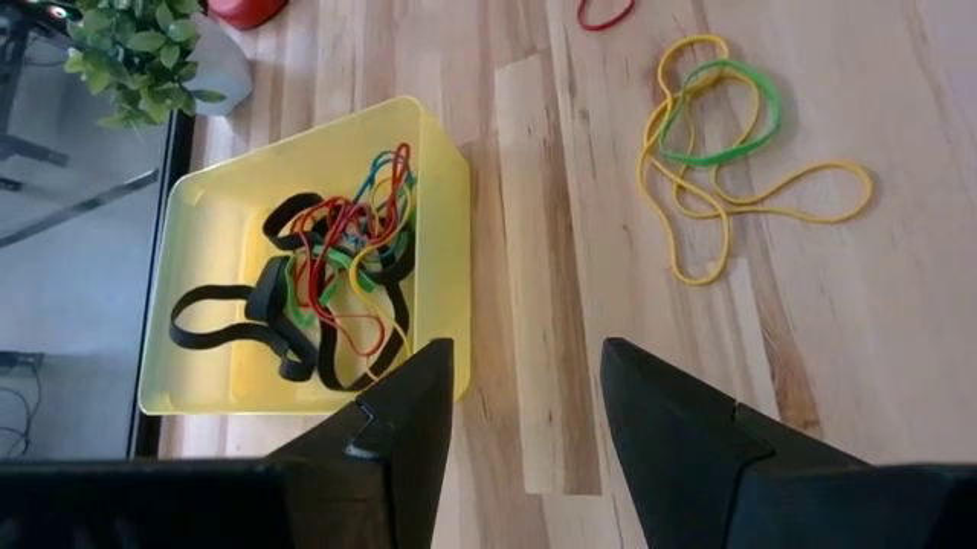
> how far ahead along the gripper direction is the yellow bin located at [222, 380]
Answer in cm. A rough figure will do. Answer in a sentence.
In the pointing direction, the distance still to close between the jaws and the yellow bin located at [222, 380] is 26 cm.
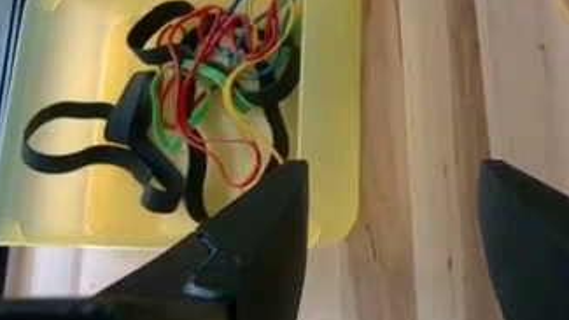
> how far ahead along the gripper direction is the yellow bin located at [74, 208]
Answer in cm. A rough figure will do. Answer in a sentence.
In the pointing direction, the distance still to close between the jaws and the yellow bin located at [74, 208] is 26 cm.
